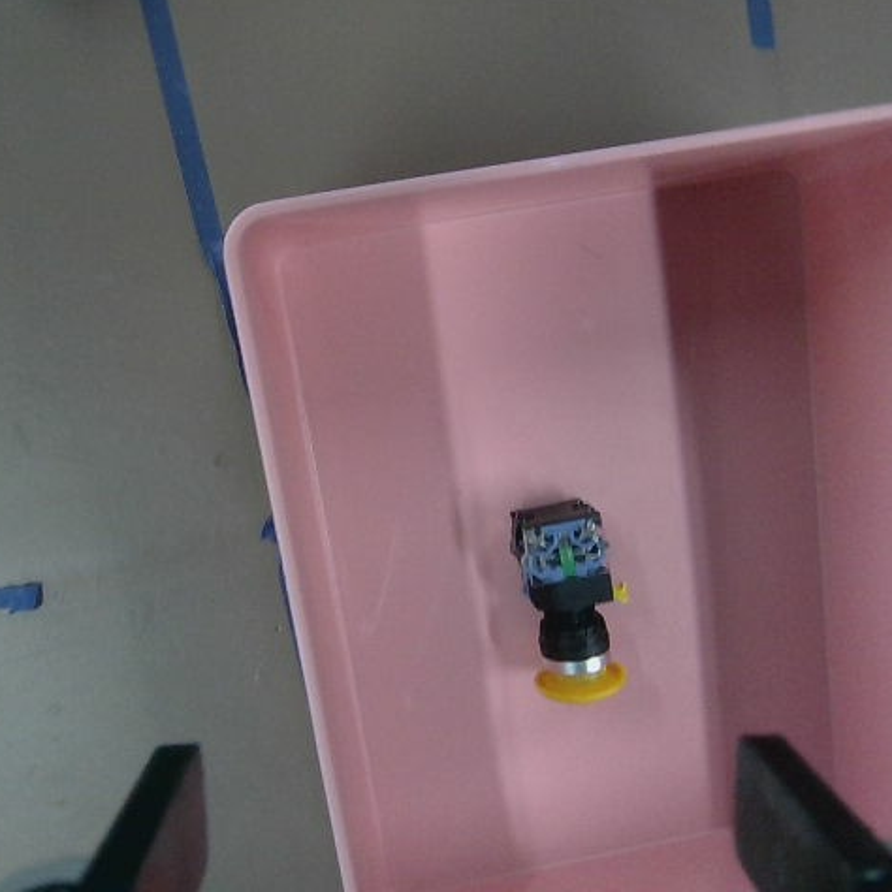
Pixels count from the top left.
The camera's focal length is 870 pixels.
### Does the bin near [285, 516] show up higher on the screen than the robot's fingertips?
yes

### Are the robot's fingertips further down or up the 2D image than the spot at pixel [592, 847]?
up

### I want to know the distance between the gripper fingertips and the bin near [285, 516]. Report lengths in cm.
12

